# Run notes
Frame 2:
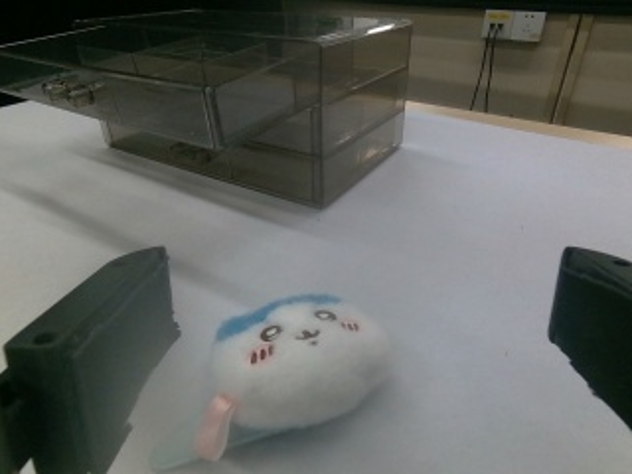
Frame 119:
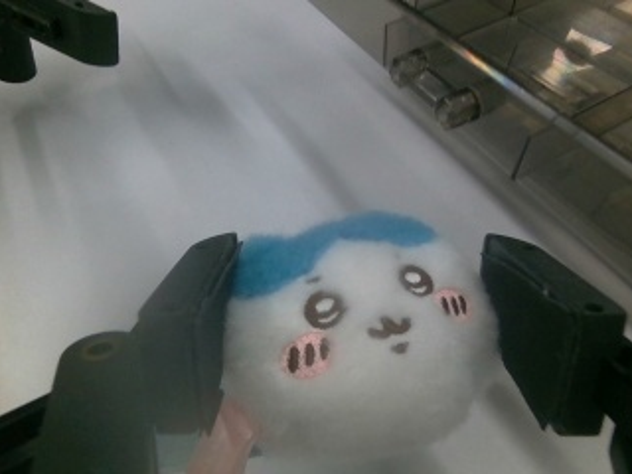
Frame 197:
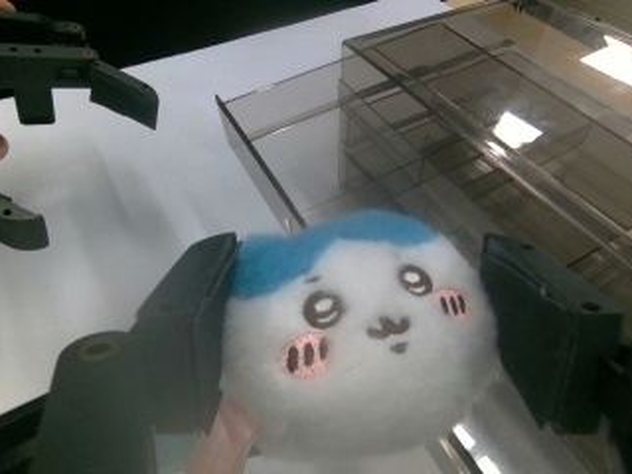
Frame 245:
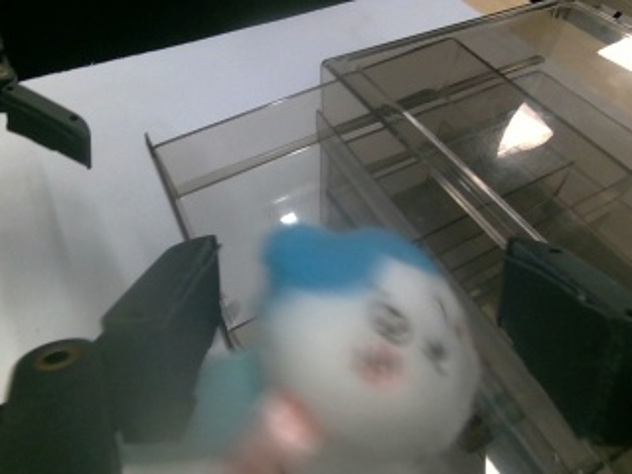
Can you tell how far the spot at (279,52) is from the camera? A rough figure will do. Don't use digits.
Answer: Thirty-six centimetres
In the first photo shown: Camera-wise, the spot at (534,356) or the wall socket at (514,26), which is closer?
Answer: The spot at (534,356)
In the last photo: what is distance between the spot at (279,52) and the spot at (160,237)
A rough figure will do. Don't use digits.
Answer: Twenty centimetres
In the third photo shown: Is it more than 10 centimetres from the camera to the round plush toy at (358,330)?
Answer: No
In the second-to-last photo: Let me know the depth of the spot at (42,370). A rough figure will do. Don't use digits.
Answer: Twenty-two centimetres
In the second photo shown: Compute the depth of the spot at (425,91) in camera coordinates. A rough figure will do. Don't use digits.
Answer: Fourteen centimetres
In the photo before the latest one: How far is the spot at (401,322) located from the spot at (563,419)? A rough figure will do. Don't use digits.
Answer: Three centimetres
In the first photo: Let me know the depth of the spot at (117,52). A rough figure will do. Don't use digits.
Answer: Thirty-six centimetres
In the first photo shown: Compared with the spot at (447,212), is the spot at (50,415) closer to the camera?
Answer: Yes
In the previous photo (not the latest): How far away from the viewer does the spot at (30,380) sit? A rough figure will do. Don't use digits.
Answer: Twenty-two centimetres
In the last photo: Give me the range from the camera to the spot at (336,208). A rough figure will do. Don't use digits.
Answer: Twenty-one centimetres
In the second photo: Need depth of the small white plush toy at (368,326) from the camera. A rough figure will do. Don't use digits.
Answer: Seven centimetres
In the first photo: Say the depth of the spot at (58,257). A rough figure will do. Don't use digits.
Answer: Twenty-five centimetres
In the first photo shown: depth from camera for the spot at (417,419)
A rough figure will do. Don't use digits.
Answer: Sixteen centimetres
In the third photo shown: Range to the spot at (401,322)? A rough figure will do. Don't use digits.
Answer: Seven centimetres
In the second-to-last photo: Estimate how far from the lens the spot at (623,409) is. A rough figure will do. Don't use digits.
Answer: Six centimetres
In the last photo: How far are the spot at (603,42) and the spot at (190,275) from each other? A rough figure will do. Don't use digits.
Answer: Twenty-one centimetres
